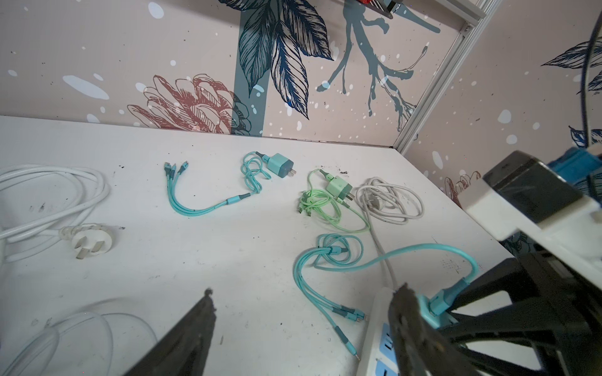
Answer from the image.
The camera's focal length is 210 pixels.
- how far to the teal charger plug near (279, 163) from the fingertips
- 37.8 cm
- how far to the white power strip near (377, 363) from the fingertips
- 20.7 cm
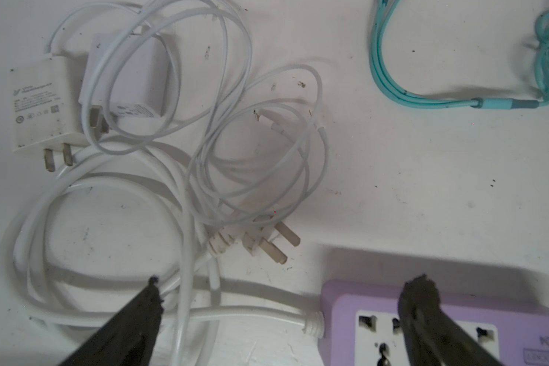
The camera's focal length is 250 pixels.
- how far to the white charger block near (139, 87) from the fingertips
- 16.0 cm
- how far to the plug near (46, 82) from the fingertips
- 21.2 cm
